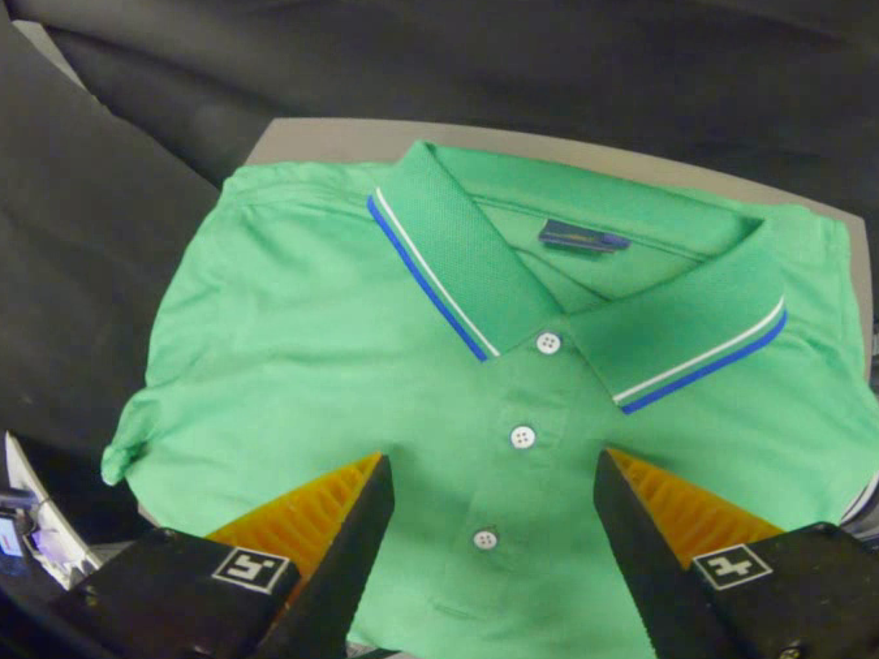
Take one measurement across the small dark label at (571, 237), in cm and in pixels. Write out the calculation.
Actual size ≈ 3.0 cm
Edge pixels: (540, 230), (623, 250)
Size in pixels = √((623 − 540)² + (250 − 230)²) = 85 px
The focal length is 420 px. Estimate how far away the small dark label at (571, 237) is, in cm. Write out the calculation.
Depth = focal length × actual size / size in pixels = 420 × 3.0 / 85 = 14.8 cm
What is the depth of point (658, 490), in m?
0.10
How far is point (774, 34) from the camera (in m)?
0.31
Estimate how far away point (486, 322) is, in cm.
14.2
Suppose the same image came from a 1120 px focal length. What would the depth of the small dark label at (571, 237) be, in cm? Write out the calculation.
Depth = focal length × actual size / size in pixels = 1120 × 3.0 / 85 = 39.5 cm
